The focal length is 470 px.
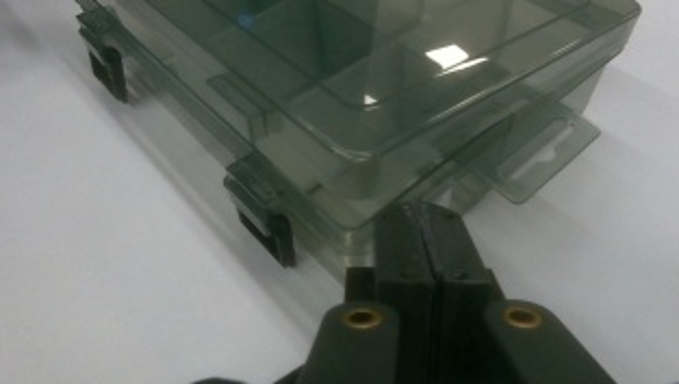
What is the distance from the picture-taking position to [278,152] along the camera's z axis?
12.9cm

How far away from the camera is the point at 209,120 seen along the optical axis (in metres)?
0.145

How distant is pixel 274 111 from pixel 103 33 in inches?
4.76

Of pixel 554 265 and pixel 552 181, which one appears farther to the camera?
pixel 552 181

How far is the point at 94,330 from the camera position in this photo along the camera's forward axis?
0.150 meters

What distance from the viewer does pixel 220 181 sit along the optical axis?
18.3cm

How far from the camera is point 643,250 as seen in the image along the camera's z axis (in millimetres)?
150

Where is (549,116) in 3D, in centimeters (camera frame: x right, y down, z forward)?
(6.4, -2.3, 14.1)

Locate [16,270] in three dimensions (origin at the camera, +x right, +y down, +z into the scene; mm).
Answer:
(-110, 27, 166)

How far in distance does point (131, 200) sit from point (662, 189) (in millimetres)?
196

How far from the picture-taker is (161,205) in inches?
7.05

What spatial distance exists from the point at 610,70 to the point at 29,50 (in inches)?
11.12

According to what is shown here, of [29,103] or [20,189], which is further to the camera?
[29,103]

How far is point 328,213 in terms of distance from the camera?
10.8 cm

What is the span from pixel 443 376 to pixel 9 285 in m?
0.154

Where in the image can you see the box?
(346, 37)

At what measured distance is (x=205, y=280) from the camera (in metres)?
0.157

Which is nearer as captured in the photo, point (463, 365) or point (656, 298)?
point (463, 365)
